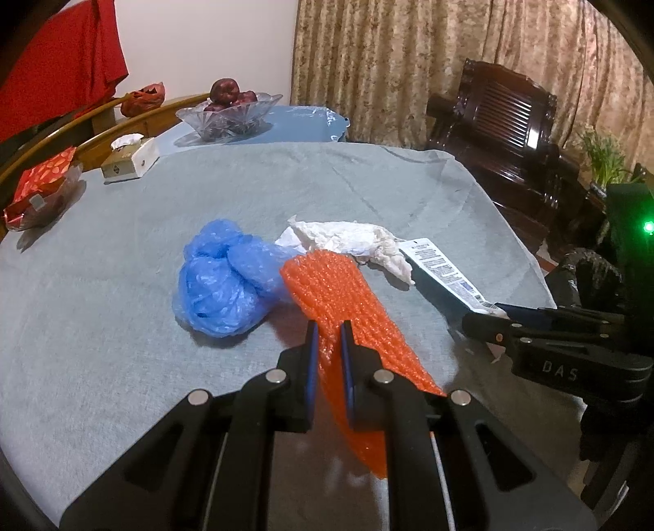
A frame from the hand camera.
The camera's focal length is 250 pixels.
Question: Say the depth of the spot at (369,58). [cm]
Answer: around 148.8cm

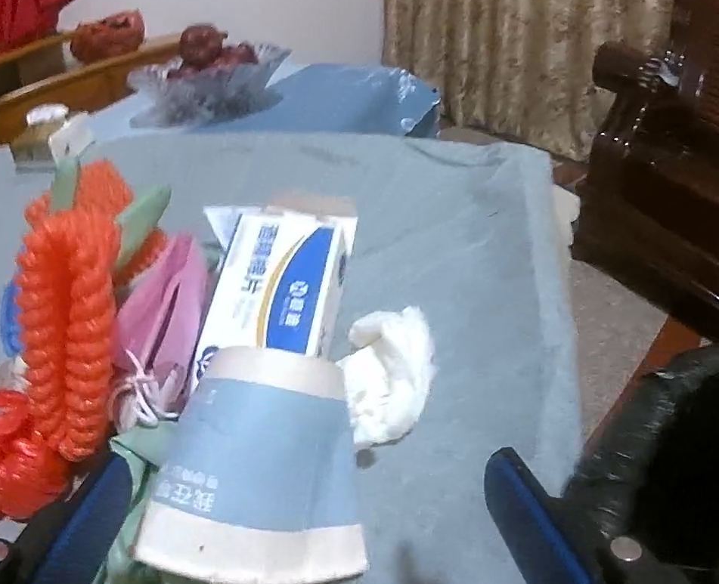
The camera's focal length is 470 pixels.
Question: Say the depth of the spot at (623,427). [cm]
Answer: around 17.5cm

